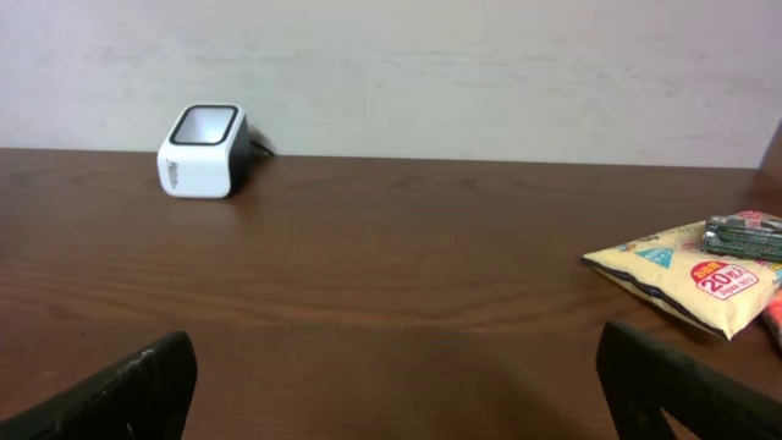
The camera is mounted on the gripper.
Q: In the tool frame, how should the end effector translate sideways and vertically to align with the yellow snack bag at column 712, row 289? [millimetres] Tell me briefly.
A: Shift 242 millimeters right and 99 millimeters down.
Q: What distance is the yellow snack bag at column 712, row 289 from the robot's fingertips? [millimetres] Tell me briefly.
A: roughly 315 millimeters
